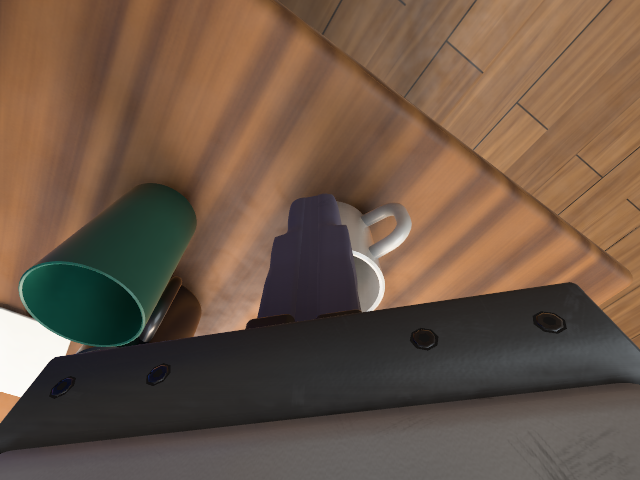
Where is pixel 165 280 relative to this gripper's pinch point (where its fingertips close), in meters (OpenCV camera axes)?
(-0.112, 0.041, 0.090)

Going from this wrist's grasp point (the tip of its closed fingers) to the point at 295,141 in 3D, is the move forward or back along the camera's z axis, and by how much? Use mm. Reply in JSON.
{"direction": "forward", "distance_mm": 117}

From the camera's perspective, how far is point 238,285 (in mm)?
355

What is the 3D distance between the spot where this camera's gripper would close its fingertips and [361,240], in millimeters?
104

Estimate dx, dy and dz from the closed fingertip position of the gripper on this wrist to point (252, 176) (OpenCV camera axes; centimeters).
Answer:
(-5.7, -4.3, 13.4)

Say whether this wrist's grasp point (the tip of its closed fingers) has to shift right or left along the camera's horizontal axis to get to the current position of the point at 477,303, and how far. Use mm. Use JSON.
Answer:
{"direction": "right", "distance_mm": 31}

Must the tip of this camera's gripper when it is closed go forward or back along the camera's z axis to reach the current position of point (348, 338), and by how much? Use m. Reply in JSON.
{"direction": "back", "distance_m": 0.091}

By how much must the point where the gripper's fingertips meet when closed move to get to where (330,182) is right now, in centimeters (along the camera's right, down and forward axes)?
(1.1, -3.9, 13.7)

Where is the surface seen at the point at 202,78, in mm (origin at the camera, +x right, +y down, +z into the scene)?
(-87, -119, 244)

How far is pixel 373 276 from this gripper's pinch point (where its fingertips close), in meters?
0.136

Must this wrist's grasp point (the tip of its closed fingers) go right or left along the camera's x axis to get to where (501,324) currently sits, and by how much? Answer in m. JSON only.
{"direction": "right", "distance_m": 0.033}

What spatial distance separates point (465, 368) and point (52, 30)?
0.318 metres

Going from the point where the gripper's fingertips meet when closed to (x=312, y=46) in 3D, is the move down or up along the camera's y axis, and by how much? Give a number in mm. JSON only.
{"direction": "up", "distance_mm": 125}

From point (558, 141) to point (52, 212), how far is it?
4.056ft

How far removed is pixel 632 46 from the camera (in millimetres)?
874

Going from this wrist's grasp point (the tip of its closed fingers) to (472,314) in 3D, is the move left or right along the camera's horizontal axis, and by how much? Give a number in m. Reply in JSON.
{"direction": "right", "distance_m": 0.029}

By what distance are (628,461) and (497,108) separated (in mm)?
1117

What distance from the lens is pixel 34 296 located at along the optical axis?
0.212m

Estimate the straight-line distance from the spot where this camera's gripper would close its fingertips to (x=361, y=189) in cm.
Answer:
14.9

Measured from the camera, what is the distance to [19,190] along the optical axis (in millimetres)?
295
